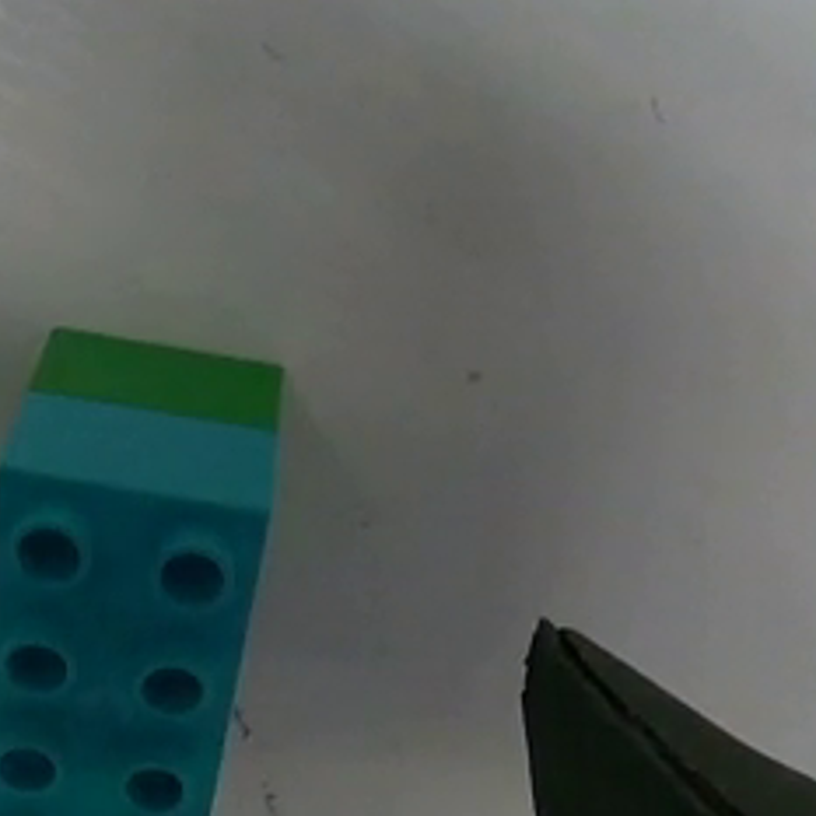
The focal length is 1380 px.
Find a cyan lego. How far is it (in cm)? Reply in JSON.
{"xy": [131, 513], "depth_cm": 15.0}
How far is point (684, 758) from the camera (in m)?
0.104
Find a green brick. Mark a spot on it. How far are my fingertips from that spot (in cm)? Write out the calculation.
Where the fingertips would meet: at (194, 653), depth ≈ 14.9 cm
Green brick: at (85, 365), depth ≈ 17.4 cm
Ahead = object depth − fingertip depth = 17.4 − 14.9 = 2.5 cm
Right of the fingertips ≈ -1.5 cm
Down from the fingertips ≈ -3.4 cm
Straight-line distance = √(ahead² + right² + down²) = √(2.5² + (-1.5)² + (-3.4)²) = 4.5 cm
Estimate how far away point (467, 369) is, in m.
0.184
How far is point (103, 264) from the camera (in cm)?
17.9
